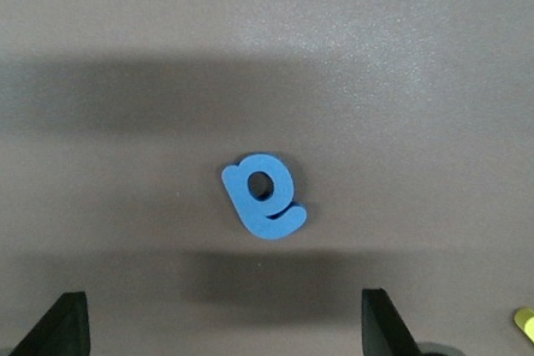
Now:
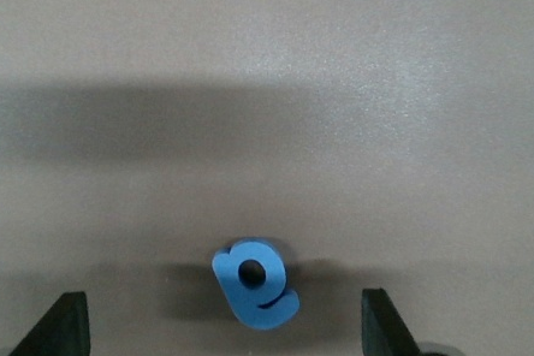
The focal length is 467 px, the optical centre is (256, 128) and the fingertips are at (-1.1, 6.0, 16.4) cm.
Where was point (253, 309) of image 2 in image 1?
[261, 220]
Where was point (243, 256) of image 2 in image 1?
[252, 168]
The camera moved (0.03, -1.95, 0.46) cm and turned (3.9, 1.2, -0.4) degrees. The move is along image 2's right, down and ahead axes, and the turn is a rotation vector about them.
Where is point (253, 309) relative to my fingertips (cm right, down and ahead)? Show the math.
Same point in image 1: (261, 220)
Lens distortion: small
Without the rotation = (261, 220) rotated by (-3.9, -1.2, 0.4) degrees = (250, 254)
Disparity in y = 254 − 309 = -55 px
Pixels from centre = 254 − 128 = 126 px
Depth = (focal length × move down − pixels from centre × move ahead) ÷ disparity = (467 × (-1.95) − 126 × 0.46) ÷ (-55) = (-910.65 − 57.96) ÷ (-55) = -968.61 ÷ (-55) = 17.6 cm
Right of the camera = (x − centre x) × depth ÷ focal length = (253 − 256) × 17.6 ÷ 467 = -0.1 cm
Down from the camera = (y − centre y) × depth ÷ focal length = (309 − 128) × 17.6 ÷ 467 = 6.8 cm
From the fingertips = (right, down, depth) − fingertips = (-0.1, 6.8, 17.6) − (-1.1, 6.0, 16.4) = (1.0, 0.8, 1.2) cm
Between the fingers? maybe
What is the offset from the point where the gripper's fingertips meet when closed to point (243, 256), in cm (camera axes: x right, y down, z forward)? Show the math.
Same point in image 1: (252, 168)
Lens distortion: small
Without the rotation = (252, 168) rotated by (-3.9, -1.2, 0.4) degrees = (242, 200)
Disparity in y = 200 − 256 = -56 px
Pixels from centre = 200 − 128 = 72 px
Depth = (focal length × move down − pixels from centre × move ahead) ÷ disparity = (467 × (-1.95) − 72 × 0.46) ÷ (-56) = (-910.65 − 33.12) ÷ (-56) = -943.77 ÷ (-56) = 16.9 cm
Right of the camera = (x − centre x) × depth ÷ focal length = (243 − 256) × 16.9 ÷ 467 = -0.5 cm
Down from the camera = (y − centre y) × depth ÷ focal length = (256 − 128) × 16.9 ÷ 467 = 4.6 cm
From the fingertips = (right, down, depth) − fingertips = (-0.5, 4.6, 16.9) − (-1.1, 6.0, 16.4) = (0.6, -1.4, 0.5) cm
Between the fingers? maybe
